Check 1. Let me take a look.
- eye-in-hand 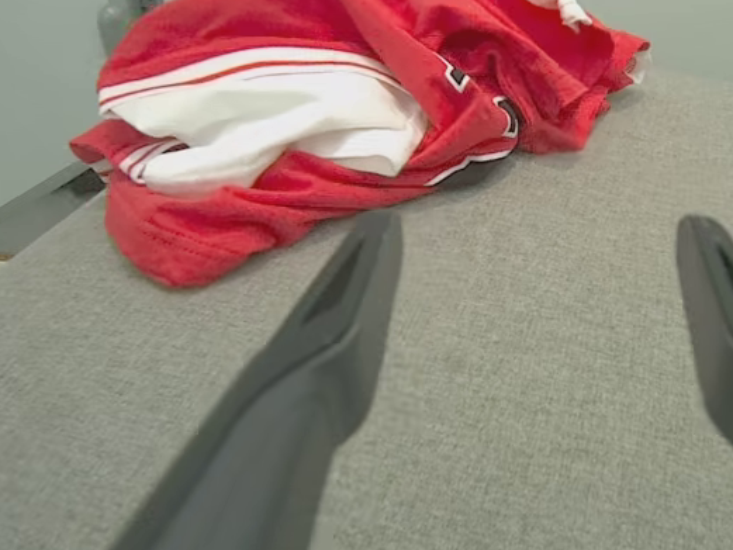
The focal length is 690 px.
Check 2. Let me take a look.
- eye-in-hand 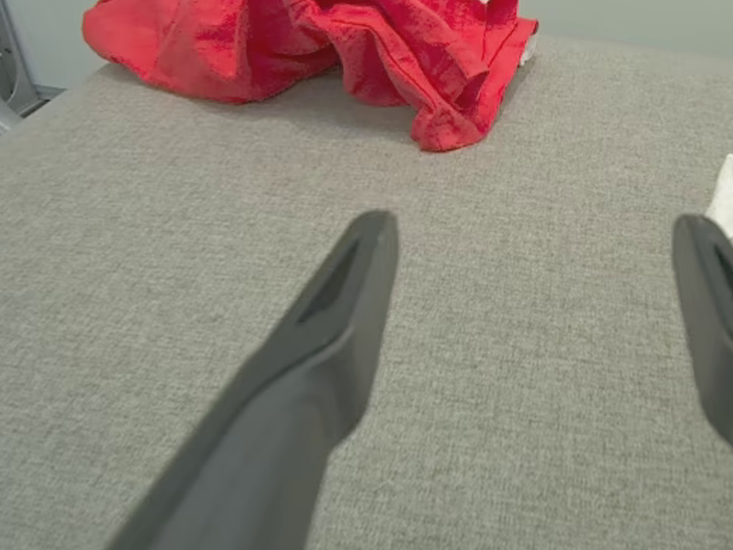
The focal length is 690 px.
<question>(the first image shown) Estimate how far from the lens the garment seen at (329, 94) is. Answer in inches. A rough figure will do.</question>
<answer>12</answer>
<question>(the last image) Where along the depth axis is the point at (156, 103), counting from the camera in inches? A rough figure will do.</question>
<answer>15</answer>
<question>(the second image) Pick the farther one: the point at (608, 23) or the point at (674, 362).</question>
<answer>point at (608, 23)</answer>
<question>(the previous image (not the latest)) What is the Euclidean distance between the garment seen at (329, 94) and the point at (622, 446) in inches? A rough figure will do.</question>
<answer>7</answer>
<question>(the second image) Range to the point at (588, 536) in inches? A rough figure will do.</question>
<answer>7</answer>
